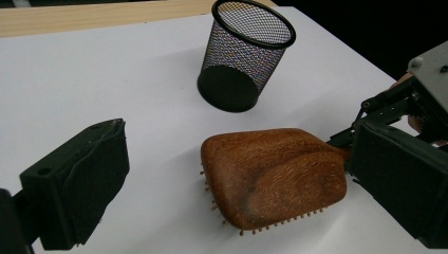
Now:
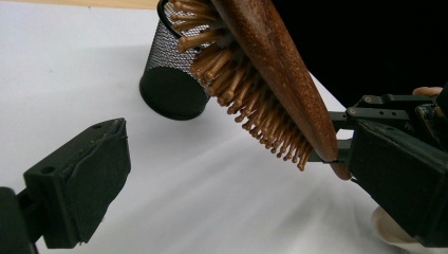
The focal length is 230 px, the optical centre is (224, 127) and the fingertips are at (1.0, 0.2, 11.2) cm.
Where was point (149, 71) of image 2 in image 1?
[205, 71]
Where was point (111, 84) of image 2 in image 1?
[174, 86]
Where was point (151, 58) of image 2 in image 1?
[206, 59]
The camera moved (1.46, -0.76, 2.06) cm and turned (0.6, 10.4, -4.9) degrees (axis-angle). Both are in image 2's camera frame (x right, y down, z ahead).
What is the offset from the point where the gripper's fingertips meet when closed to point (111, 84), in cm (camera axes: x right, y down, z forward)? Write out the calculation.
Same point in image 1: (174, 86)
Lens distortion: small
With the camera's turn undone = (174, 86) rotated by (-0.6, -10.4, 4.9) degrees = (132, 80)
Disparity in x = 132 - 111 = 21 px
Pixels from centre = 132 - 224 = -92 px
Depth = (focal length * move right - pixels from centre * move ahead) / disparity = (230 * 1.46 - (-92) * 2.06) / 21 = (335.8 - (-189.52)) / 21 = 525.32 / 21 = 25.0 cm
Right of the camera = (x - centre x) * depth / focal length = (111 - 224) * 25.0 / 230 = -12.3 cm
Down from the camera = (y - centre y) * depth / focal length = (84 - 127) * 25.0 / 230 = -4.7 cm
Offset = (right, down, depth) - fingertips = (-12.3, -4.7, 25.0) - (1.0, 0.2, 11.2) = (-13.3, -4.9, 13.8) cm
Between the fingers? no
